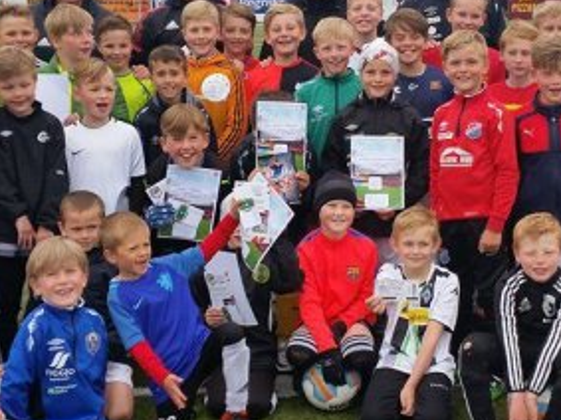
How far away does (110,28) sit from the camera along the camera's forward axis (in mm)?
6087

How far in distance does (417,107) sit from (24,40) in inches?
96.7

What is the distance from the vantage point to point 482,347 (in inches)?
184

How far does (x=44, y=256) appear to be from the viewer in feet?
14.5

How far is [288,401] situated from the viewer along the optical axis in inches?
206

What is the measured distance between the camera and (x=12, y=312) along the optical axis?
5.57 meters

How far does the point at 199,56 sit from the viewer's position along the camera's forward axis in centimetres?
603

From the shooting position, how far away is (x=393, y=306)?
5002 mm

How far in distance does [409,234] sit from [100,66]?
195 centimetres

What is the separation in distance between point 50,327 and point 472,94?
2.52m

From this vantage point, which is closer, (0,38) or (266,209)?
(266,209)

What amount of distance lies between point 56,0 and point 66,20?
52.3 inches

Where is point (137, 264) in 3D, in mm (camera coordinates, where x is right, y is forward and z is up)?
(-696, 4875, -268)

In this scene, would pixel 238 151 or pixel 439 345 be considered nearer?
pixel 439 345

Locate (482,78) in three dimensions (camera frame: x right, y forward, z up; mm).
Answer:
(1103, 5266, 718)

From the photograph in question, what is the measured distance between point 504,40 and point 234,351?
7.54 feet

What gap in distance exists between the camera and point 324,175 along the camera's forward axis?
5.50 m

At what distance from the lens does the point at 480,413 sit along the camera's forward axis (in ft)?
15.0

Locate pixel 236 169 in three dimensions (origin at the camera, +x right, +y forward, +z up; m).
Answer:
(-0.25, 5.82, 0.24)

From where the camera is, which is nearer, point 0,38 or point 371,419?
point 371,419

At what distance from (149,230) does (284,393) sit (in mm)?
1137
